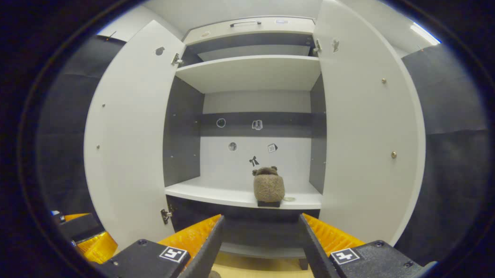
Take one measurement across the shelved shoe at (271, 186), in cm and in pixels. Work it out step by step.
Physical span ≈ 6.9 cm
Endpoints: (253, 188), (284, 186)
Span in the image = √((284 - 253)² + (188 - 186)²) = 31 px
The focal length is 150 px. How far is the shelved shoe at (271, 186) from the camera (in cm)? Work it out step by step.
Distance = focal length · physical span / span in the image = 150 · 6.9 / 31 = 33.4 cm
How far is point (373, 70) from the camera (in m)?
0.121
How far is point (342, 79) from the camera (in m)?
0.218
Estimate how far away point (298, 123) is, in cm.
59.7
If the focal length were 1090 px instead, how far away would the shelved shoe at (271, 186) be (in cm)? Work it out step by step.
Distance = focal length · physical span / span in the image = 1090 · 6.9 / 31 = 242.6 cm
